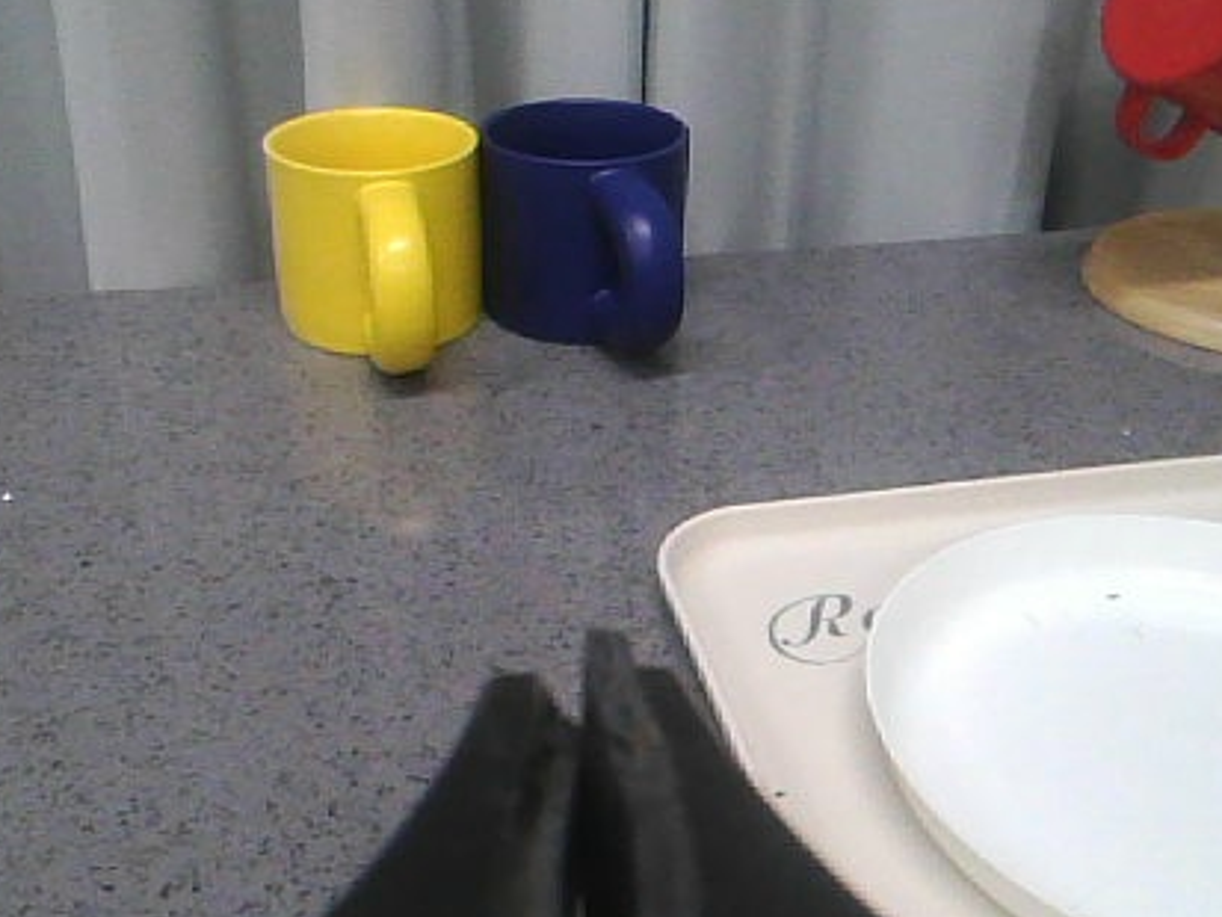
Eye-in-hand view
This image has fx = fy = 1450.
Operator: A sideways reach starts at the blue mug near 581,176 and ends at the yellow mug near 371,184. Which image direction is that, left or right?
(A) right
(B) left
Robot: B
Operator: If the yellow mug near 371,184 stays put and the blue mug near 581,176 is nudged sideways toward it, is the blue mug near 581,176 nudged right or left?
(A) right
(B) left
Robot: B
